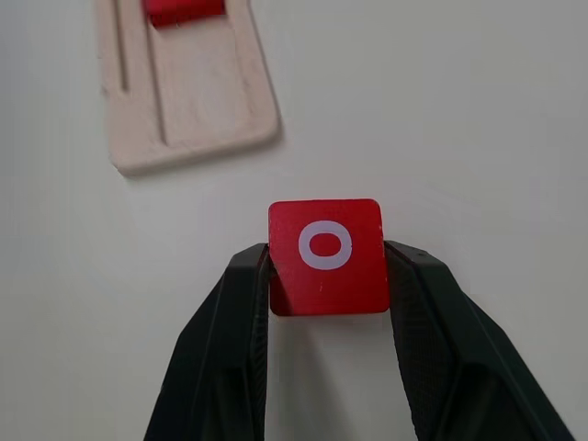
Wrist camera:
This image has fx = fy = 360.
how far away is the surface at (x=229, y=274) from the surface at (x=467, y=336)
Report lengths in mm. Around 47 mm, point to point.
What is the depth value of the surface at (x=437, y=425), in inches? I'd estimate 2.6 in.
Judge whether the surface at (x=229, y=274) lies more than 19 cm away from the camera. no
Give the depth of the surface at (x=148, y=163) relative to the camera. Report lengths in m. 0.127 m or so.
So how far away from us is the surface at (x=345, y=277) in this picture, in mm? It's about 91 mm away.
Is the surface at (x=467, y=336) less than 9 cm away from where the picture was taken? yes
